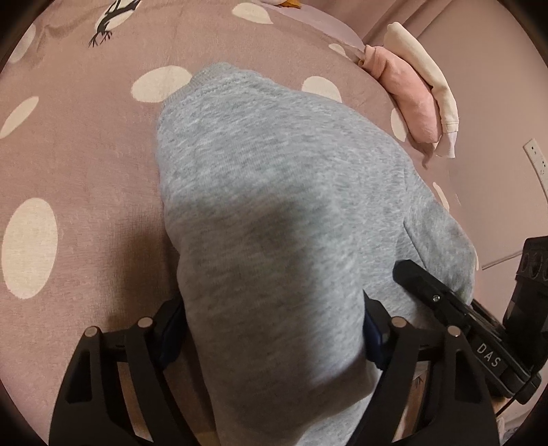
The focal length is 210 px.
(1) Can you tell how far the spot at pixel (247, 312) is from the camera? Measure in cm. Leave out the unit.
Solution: 6.6
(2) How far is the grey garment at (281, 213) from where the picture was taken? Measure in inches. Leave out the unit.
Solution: 3.0
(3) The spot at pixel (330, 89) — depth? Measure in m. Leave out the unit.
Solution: 0.242
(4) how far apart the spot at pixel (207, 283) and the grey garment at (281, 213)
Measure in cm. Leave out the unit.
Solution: 3.7
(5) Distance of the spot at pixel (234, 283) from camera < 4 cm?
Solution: Nope
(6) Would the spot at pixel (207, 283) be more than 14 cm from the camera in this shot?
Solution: Nope
